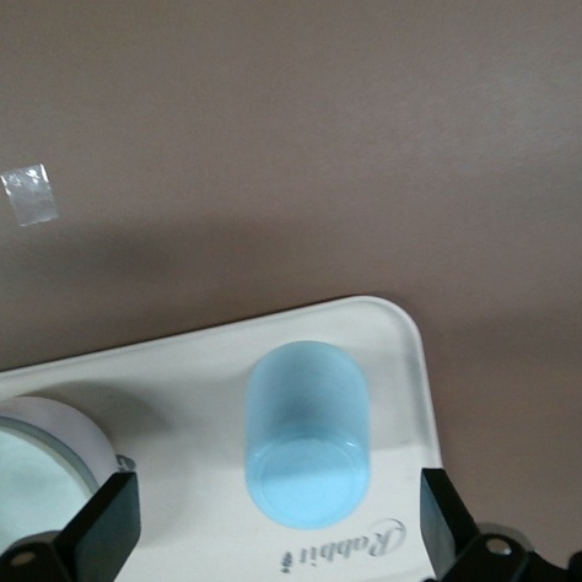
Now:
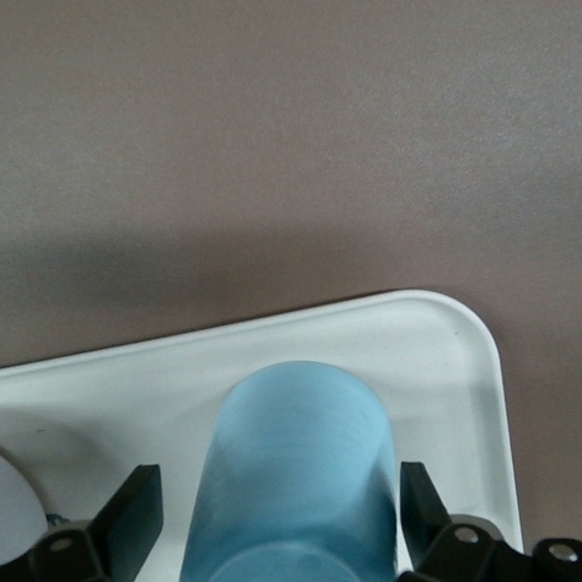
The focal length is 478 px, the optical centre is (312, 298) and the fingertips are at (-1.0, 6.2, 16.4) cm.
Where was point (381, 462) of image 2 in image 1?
[360, 400]
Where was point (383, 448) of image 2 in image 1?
[361, 393]
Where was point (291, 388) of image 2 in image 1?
[301, 358]
